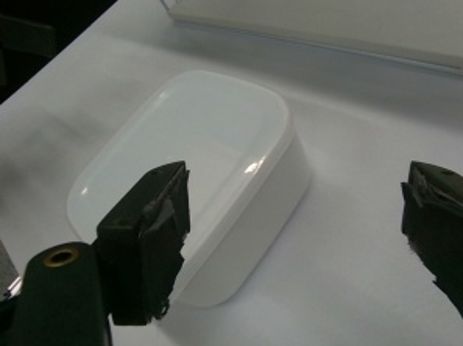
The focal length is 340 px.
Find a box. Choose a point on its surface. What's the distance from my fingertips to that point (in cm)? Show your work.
Where the fingertips would meet: pixel (294, 184), depth ~ 11.2 cm
Box: pixel (195, 148), depth ~ 18.5 cm
Ahead = object depth - fingertip depth = 18.5 - 11.2 = 7.3 cm
Right of the fingertips ~ -4.8 cm
Down from the fingertips ~ -1.5 cm
Distance = sqrt(ahead**2 + right**2 + down**2) = sqrt(7.3**2 + (-4.8)**2 + (-1.5)**2) = 8.9 cm
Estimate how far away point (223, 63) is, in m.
0.33
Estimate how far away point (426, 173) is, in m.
0.09
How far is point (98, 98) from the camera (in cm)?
37.7
